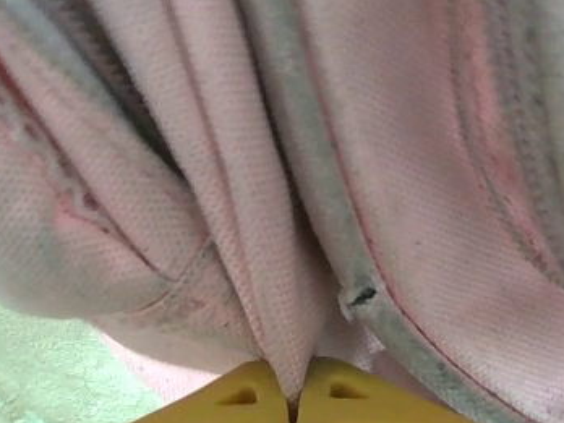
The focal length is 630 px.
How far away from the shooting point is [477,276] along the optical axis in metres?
0.097

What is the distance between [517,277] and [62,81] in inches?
2.88

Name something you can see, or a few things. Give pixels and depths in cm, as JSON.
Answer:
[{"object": "student bag", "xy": [454, 70], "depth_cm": 9.1}]

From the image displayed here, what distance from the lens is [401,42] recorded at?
8.8 centimetres

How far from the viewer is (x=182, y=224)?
0.289 ft

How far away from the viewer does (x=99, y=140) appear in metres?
0.084

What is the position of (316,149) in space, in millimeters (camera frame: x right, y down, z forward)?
(5, -9, 88)

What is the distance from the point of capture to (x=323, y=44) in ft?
0.275

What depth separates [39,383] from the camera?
14.1cm

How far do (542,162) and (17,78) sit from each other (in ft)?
0.243

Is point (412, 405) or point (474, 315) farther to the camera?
point (474, 315)

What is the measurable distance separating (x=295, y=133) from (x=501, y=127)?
0.100 ft

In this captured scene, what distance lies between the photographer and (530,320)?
10.1 centimetres

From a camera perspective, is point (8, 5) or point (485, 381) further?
point (485, 381)

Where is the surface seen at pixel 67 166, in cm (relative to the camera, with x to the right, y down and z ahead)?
(-2.9, -0.6, 8.6)

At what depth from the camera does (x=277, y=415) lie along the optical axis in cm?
7.6
